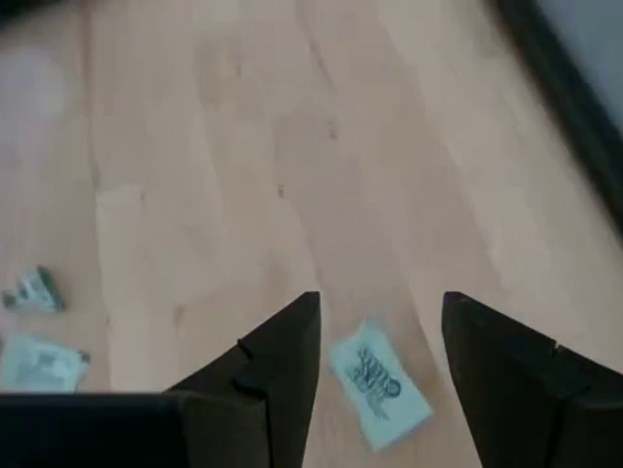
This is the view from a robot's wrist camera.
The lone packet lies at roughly 212 mm from the camera.
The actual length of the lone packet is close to 55 mm.
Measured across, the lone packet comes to 31 mm.
